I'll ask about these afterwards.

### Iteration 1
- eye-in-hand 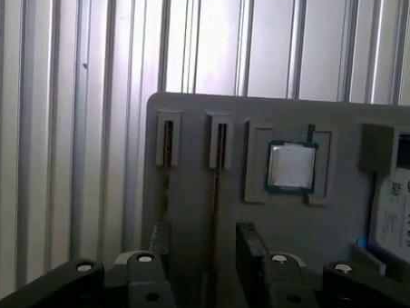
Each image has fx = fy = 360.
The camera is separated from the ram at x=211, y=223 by 0.269 metres.
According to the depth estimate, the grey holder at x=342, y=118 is 0.270 metres from the camera.
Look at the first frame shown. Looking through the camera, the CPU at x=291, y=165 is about 0.259 metres away.

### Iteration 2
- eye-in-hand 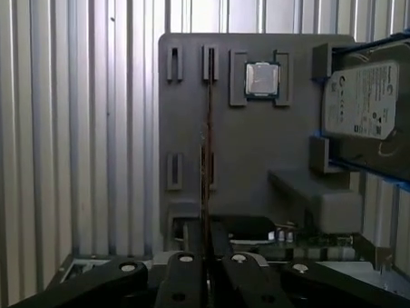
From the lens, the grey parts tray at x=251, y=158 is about 0.385 metres away.
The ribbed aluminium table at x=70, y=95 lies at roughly 0.364 metres from the camera.
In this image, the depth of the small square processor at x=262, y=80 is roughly 0.362 metres.
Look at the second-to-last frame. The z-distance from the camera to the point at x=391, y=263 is 0.254 metres.
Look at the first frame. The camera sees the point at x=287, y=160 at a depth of 0.258 metres.
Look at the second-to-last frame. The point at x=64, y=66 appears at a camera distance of 0.252 metres.
